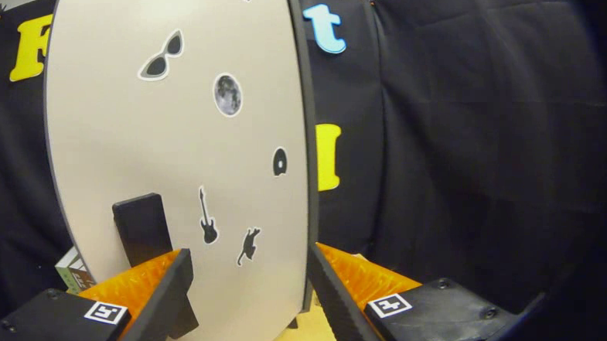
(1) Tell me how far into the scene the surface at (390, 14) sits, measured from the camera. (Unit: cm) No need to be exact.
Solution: Its depth is about 114 cm.
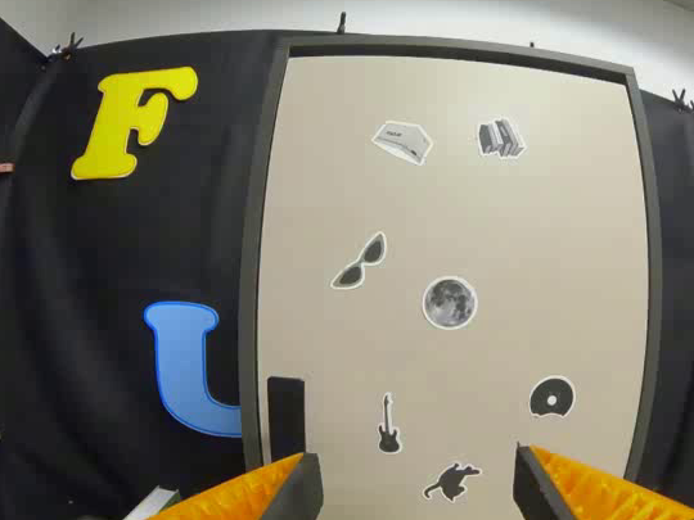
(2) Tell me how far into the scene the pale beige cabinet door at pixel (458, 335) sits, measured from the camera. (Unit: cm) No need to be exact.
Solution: Its depth is about 33 cm.
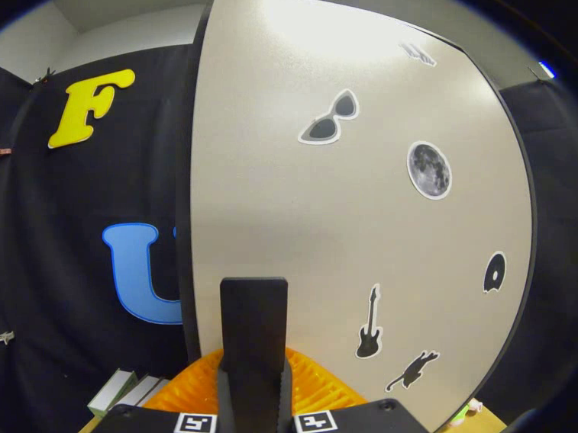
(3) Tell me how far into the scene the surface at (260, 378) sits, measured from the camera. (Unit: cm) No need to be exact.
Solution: Its depth is about 9 cm.
